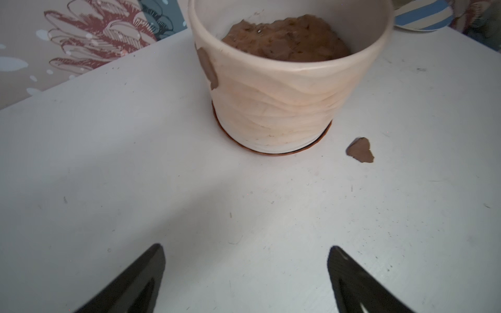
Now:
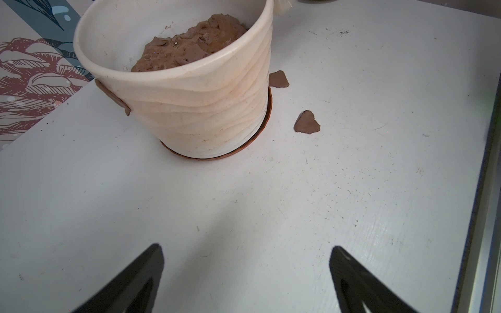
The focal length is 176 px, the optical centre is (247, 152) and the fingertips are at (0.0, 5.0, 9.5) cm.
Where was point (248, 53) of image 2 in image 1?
[358, 69]
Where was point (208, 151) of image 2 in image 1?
[264, 146]
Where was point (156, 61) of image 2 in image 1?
[241, 44]
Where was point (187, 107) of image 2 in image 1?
[278, 101]
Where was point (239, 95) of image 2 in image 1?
[326, 105]
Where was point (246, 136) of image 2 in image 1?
[303, 144]
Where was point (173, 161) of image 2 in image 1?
[221, 142]
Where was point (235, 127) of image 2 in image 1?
[303, 132]
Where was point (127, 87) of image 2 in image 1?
[236, 66]
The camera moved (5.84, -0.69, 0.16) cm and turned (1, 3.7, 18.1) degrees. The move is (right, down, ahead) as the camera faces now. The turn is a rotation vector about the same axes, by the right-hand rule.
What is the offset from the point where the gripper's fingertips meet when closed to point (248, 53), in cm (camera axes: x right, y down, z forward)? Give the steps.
In image 1: (358, 69)
Lens distortion: small
Corrected for the turn = (358, 69) rotated by (-1, -3.7, -18.1) degrees = (313, 48)
Disparity in x = 313 − 248 = 65 px
Pixels from centre = 313 − 247 = 66 px
Depth = (focal length × move right − pixels from centre × move ahead) / disparity = (176 × 5.84 − 66 × 0.16) / 65 = (1027.84 − 10.56) / 65 = 1017.28 / 65 = 15.7 cm
Right of the camera ≈ 0.1 cm
Down from the camera ≈ -8.3 cm
From the fingertips = (right, down, depth) − fingertips = (0.1, -8.3, 15.7) − (0.0, 5.0, 9.5) = (0.1, -13.3, 6.2) cm
Between the fingers? no
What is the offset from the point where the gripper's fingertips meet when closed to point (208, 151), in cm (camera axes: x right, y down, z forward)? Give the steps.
In image 1: (264, 146)
Lens distortion: small
Corrected for the turn = (264, 146) rotated by (-1, -3.7, -18.1) degrees = (251, 146)
Disparity in x = 251 − 208 = 43 px
Pixels from centre = 251 − 247 = 4 px
Depth = (focal length × move right − pixels from centre × move ahead) / disparity = (176 × 5.84 − 4 × 0.16) / 43 = (1027.84 − 0.64) / 43 = 1027.2 / 43 = 23.9 cm
Right of the camera = (x − centre x) × depth / focal length = (208 − 247) × 23.9 / 176 = -5.3 cm
Down from the camera = (y − centre y) × depth / focal length = (151 − 152) × 23.9 / 176 = -0.1 cm
From the fingertips = (right, down, depth) − fingertips = (-5.3, -0.1, 23.9) − (0.0, 5.0, 9.5) = (-5.3, -5.1, 14.4) cm
Between the fingers? no
